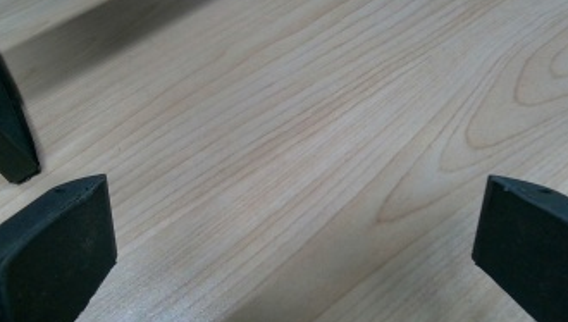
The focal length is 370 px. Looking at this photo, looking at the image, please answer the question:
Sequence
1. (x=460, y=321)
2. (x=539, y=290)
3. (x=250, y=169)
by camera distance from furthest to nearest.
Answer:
(x=250, y=169), (x=460, y=321), (x=539, y=290)

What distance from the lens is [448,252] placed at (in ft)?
0.421

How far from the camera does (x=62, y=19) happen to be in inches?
11.46

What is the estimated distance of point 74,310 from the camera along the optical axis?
72mm

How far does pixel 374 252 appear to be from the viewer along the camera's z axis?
131 mm

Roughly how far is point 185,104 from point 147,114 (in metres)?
0.021

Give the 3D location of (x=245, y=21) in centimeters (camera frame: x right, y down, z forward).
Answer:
(-2.5, -9.0, 24.0)

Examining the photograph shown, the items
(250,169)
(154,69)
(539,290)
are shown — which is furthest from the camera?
(154,69)

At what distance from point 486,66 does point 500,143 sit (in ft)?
0.157

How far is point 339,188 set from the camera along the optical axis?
150 mm

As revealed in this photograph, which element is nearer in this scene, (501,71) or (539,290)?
(539,290)

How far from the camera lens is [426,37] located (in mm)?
202

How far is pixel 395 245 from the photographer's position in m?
0.132

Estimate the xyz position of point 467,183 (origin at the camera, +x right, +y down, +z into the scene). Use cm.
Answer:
(6.8, 0.8, 14.4)

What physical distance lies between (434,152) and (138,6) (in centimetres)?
24.4

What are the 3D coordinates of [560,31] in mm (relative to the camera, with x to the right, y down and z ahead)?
(131, -62, 189)

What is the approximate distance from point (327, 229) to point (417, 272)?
0.033 metres

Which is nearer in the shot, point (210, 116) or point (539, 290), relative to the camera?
point (539, 290)

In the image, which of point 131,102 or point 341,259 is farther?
point 131,102

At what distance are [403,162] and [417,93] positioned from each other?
0.041m

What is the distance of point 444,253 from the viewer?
12.8 centimetres

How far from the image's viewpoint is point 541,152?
0.148 meters
